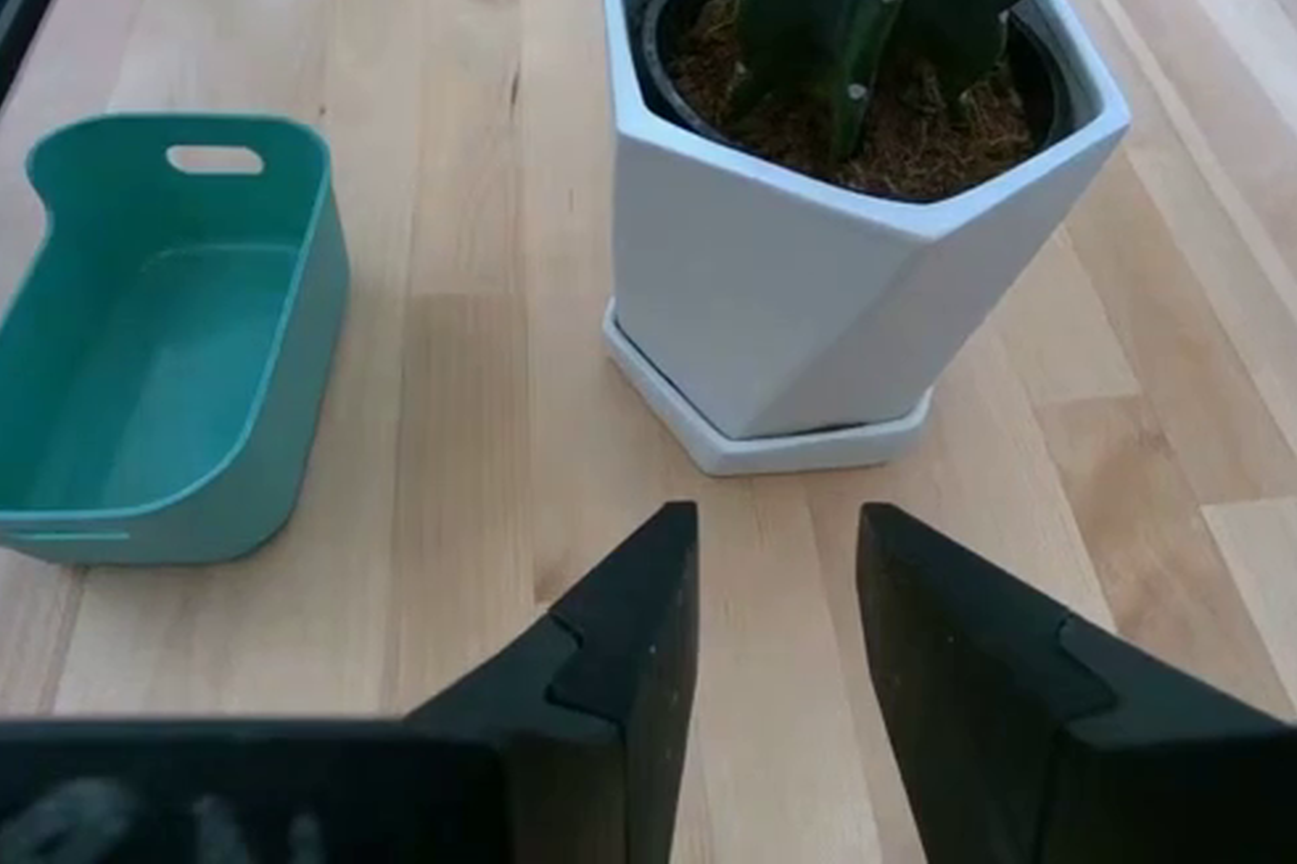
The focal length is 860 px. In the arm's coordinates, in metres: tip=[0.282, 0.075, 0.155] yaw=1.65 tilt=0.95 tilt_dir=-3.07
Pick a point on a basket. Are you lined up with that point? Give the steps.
Basket: pixel (130, 365)
Where the gripper would land if lowered vertically: (735, 771)
Offset right in the picture ~ -0.222 m
Offset up in the picture ~ 0.133 m
Picture right, in the arm's axes = (cos(yaw), sin(yaw)) = (cos(1.65), sin(1.65)) = (-0.079, 0.997)
Picture up, in the arm's axes = (-sin(yaw), cos(yaw)) = (-0.997, -0.079)
Move = offset right * picture right + offset up * picture up = -0.222 * (-0.079, 0.997) + 0.133 * (-0.997, -0.079) = (-0.115, -0.232) m
Goal = tip + move = (0.282, 0.075) + (-0.115, -0.232) = (0.167, -0.157) m
Distance to move = sqrt((-0.115)**2 + (-0.232)**2) = 0.259 m
Lined up (within 0.02 m)? 0.259 >= 0.02, so no
